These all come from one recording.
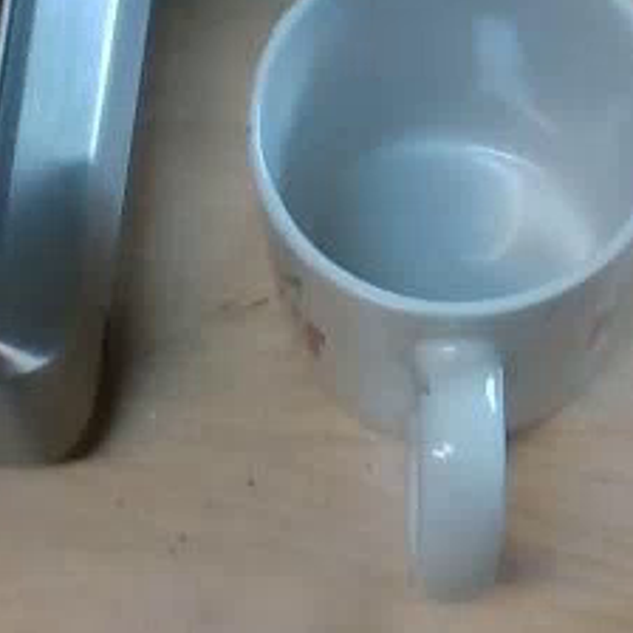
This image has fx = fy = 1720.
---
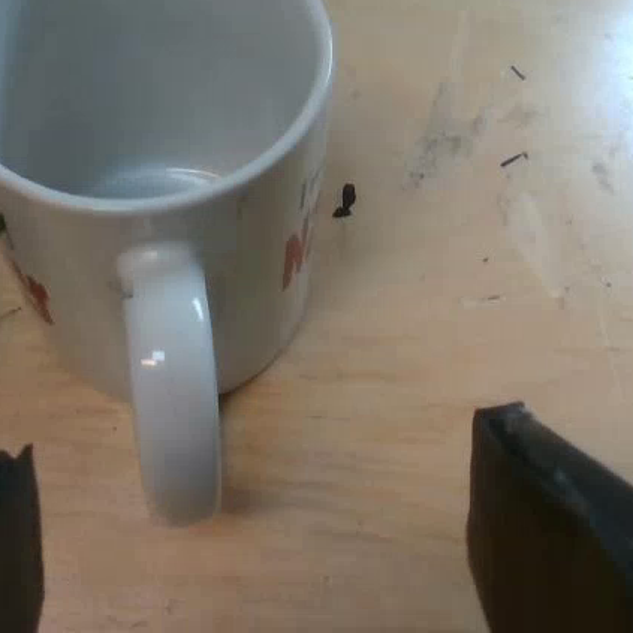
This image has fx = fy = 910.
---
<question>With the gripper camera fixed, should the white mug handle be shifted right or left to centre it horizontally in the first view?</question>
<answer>Left</answer>
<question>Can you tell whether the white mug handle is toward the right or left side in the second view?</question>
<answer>Left</answer>
